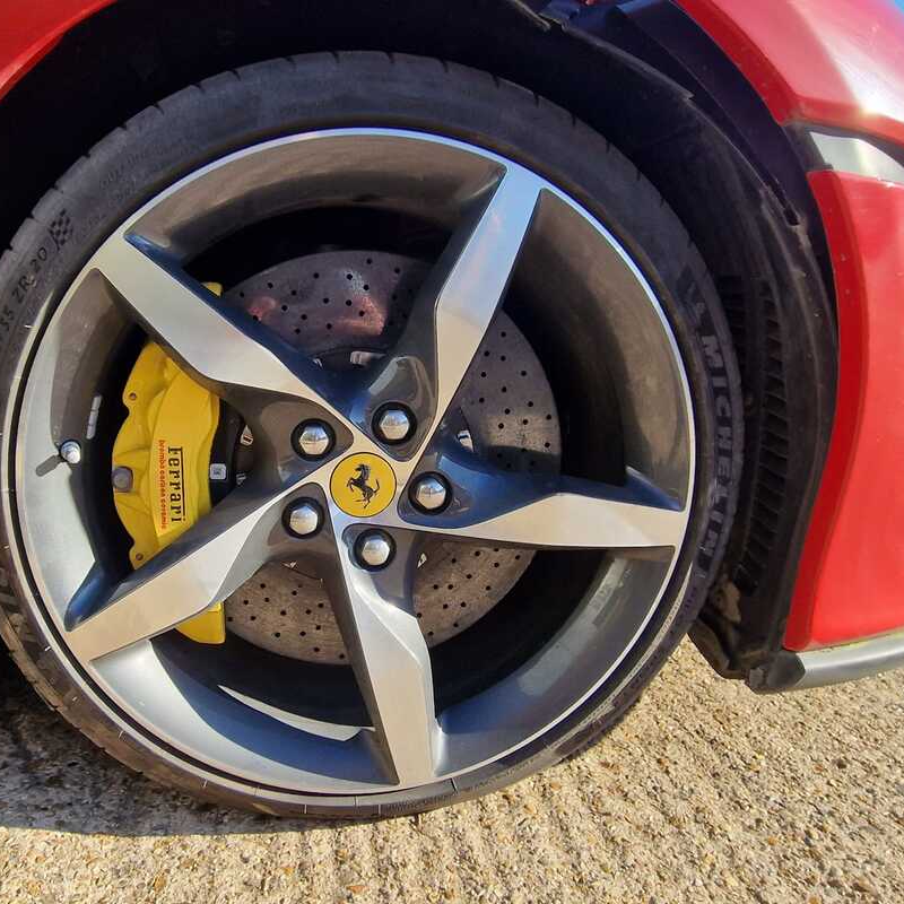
Measure longest side of the yellow brake caliper near (167, 464).
12.2 inches
In this picture, how far from the camera is the silver wheel spoke near (458, 301)?
30.1 inches
how long the silver wheel spoke near (458, 301) in real life
9.3 inches
